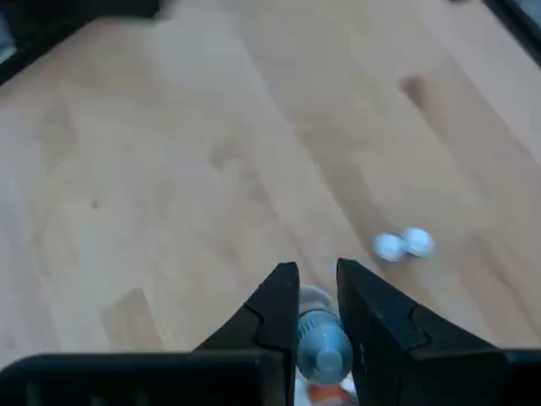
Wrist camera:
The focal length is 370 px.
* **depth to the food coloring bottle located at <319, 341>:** 0.09 meters
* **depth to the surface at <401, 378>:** 0.06 meters
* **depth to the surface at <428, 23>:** 0.29 meters
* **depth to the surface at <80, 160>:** 0.37 meters
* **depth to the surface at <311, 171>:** 0.30 meters
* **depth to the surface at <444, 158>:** 0.27 meters
